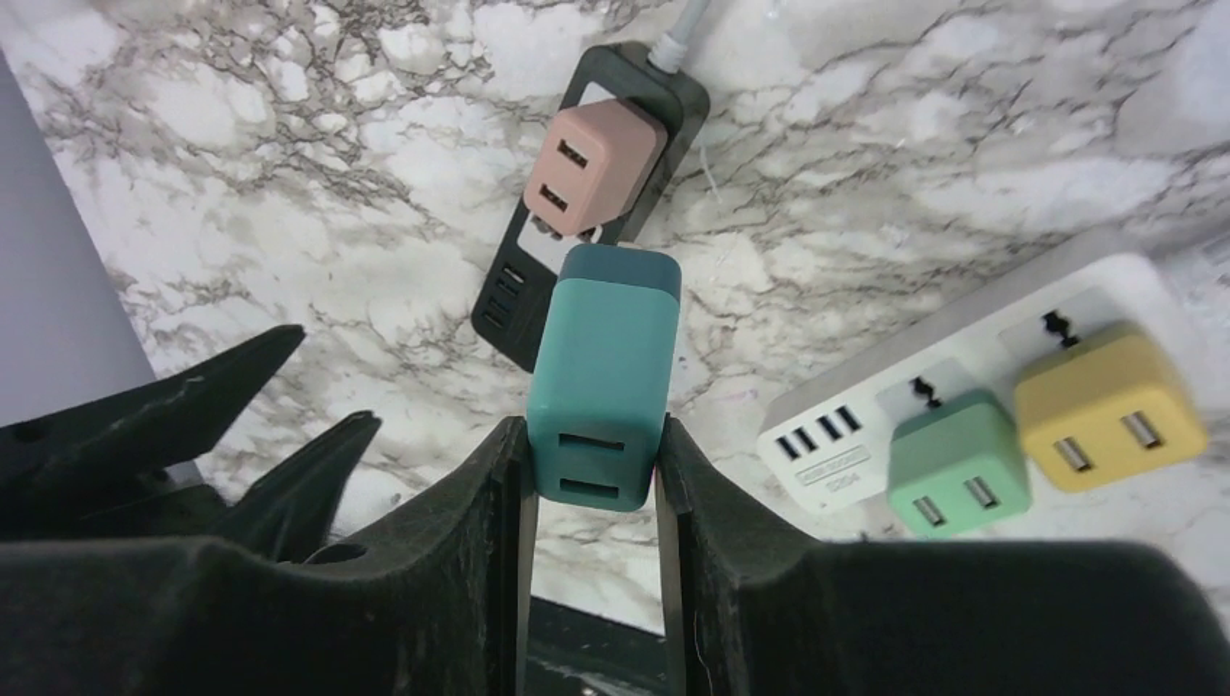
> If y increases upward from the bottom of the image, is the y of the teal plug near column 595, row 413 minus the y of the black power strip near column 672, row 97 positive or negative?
negative
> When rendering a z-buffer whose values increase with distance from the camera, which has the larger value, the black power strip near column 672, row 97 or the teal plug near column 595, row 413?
the black power strip
